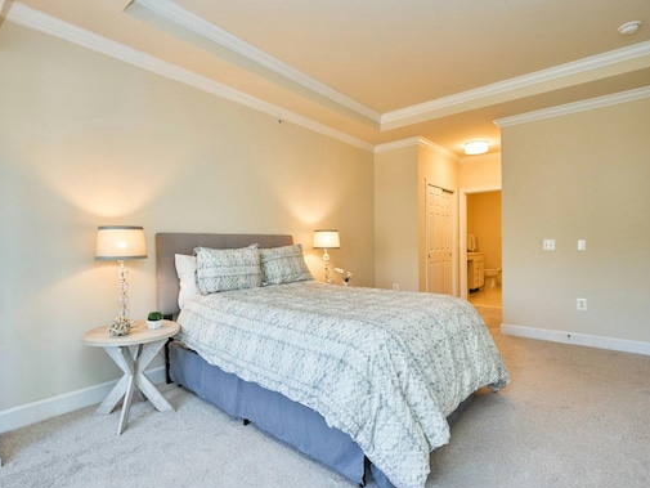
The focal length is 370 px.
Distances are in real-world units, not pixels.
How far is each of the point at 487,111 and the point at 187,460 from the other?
427 cm

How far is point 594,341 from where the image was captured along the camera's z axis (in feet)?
13.3

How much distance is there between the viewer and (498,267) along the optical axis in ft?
29.9

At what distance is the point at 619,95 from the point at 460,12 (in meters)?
2.29

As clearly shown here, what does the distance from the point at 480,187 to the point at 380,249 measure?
2113 mm

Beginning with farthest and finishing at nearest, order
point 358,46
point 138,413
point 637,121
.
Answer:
point 637,121 → point 358,46 → point 138,413

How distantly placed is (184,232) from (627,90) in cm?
442

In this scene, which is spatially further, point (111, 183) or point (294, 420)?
point (111, 183)

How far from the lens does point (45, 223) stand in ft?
7.71

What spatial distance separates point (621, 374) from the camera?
3.23 metres

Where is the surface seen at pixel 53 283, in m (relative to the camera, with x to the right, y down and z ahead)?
(-1.81, 0.27, 2.38)

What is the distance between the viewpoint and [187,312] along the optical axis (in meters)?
2.73

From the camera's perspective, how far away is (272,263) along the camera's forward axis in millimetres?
3436

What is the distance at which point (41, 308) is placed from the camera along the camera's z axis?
2.33m

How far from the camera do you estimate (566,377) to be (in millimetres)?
3133

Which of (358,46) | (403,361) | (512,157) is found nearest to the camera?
(403,361)

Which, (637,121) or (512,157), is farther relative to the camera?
(512,157)

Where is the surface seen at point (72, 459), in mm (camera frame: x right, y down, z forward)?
(-1328, 1129, 1885)

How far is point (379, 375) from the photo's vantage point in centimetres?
165

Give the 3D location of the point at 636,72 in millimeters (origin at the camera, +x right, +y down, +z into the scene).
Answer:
(2701, -1490, 3346)

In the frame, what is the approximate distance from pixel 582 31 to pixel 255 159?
295 centimetres

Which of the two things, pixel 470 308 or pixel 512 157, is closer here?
pixel 470 308

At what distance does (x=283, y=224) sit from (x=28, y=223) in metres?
2.35
